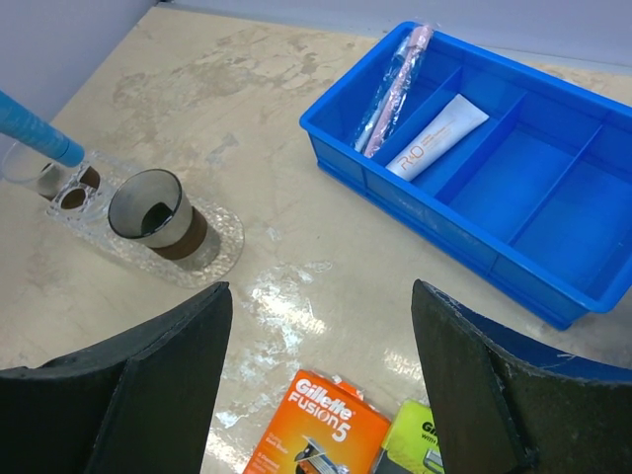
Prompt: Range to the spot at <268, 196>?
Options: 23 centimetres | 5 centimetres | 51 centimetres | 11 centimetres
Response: 51 centimetres

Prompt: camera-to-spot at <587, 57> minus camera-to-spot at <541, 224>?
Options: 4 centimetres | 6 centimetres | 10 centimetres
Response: 10 centimetres

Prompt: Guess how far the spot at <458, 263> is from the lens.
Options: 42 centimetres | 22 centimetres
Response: 42 centimetres

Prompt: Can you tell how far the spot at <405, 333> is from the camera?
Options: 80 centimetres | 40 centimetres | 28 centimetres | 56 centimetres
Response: 40 centimetres

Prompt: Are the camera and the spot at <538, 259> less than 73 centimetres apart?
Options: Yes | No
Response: Yes

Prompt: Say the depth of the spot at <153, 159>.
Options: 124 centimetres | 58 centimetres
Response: 58 centimetres

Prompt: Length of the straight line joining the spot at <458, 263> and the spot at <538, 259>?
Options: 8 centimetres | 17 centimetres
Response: 8 centimetres

